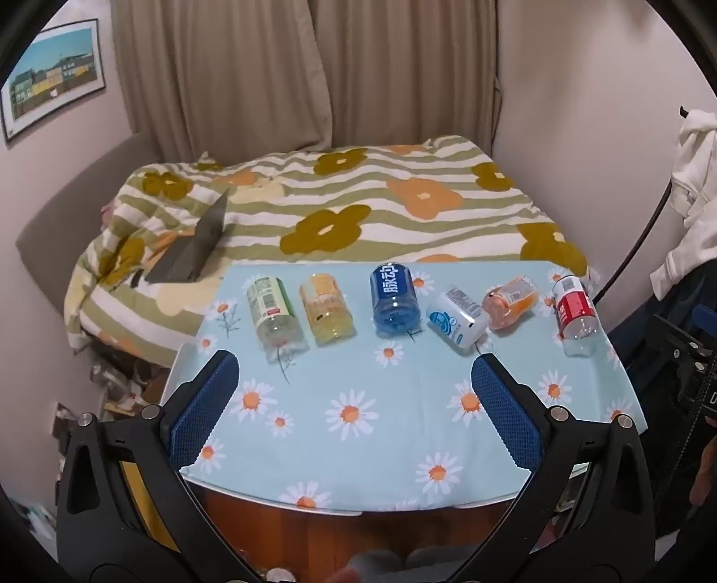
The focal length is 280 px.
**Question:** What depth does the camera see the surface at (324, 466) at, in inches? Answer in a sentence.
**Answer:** In this image, the depth of the surface at (324, 466) is roughly 10.3 inches.

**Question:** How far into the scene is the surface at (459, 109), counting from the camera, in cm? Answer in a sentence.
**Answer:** The surface at (459, 109) appears at a camera distance of 138.2 centimeters.

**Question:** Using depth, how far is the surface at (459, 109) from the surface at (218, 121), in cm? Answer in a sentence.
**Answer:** The distance from the surface at (459, 109) to the surface at (218, 121) is 145.7 centimeters.

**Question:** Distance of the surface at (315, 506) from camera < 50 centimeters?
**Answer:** Yes.

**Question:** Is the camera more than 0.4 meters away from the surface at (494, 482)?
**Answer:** No.

